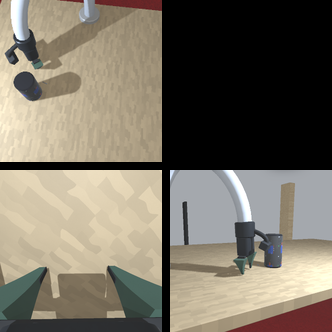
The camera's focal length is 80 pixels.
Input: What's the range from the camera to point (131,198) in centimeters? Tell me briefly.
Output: About 7.0 cm from the camera.
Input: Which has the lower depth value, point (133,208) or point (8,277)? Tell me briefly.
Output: Point (133,208).
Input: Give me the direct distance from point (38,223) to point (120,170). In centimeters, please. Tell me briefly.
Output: About 7.7 cm apart.
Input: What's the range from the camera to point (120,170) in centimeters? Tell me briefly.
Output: Looks like 6.2 cm.
